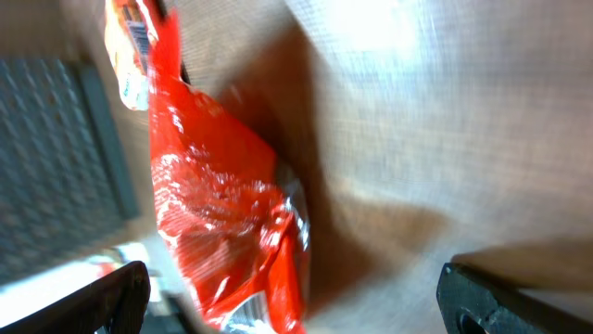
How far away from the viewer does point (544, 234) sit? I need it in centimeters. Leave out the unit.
7.1
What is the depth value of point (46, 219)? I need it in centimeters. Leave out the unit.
51.3
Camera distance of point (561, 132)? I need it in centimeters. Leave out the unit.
6.2
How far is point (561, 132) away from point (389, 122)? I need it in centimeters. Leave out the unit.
4.2
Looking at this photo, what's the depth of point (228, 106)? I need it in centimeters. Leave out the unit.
17.6
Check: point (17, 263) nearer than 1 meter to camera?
Yes
